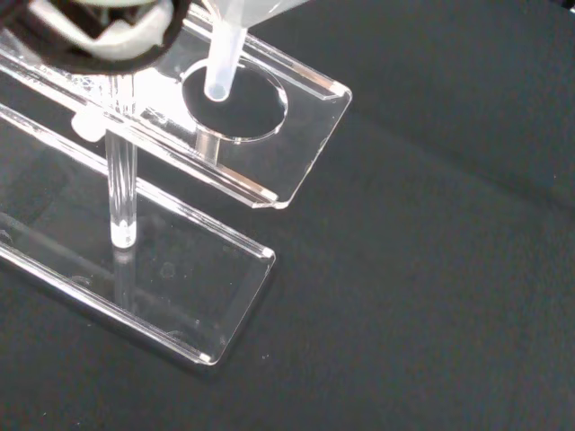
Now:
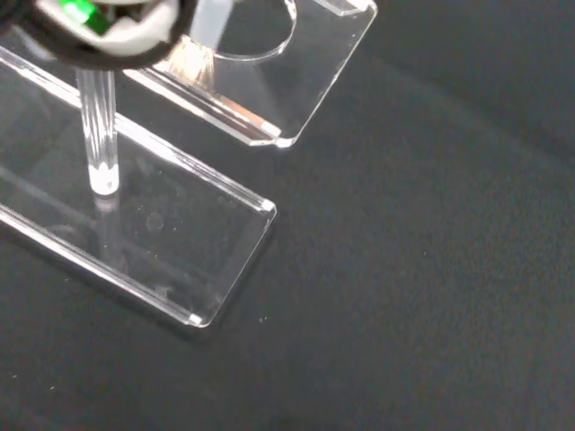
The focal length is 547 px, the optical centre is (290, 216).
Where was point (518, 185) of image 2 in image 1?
[494, 228]
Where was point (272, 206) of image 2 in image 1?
[272, 253]
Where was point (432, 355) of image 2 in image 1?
[421, 385]
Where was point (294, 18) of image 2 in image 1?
[285, 102]
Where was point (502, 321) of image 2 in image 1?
[484, 353]
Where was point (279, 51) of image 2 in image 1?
[276, 132]
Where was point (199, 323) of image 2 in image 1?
[208, 361]
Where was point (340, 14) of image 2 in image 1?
[323, 99]
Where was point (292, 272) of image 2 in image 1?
[291, 313]
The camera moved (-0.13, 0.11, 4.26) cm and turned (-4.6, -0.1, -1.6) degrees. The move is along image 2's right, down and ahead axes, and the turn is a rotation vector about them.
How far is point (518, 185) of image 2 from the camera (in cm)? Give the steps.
Match in image 1: (494, 228)
Lens distortion: small
Corrected for the turn = (494, 228) rotated by (4.6, 0.1, 1.6) degrees = (496, 190)
Disparity in x = 496 - 518 = -22 px
Pixels from centre = 496 - 290 = 206 px
Depth = (focal length · move right - pixels from centre · move ahead) / disparity = (547 · (-0.13) - 206 · 4.26) / (-22) = (-71.11 - 877.56) / (-22) = -948.67 / (-22) = 43.1 cm
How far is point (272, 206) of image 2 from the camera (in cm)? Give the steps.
Match in image 1: (272, 253)
Lens distortion: small
Corrected for the turn = (272, 253) rotated by (4.6, 0.1, 1.6) degrees = (273, 209)
Disparity in y = 209 - 206 = 3 px, too small to triangulate
Depth ≈ 36.9 cm
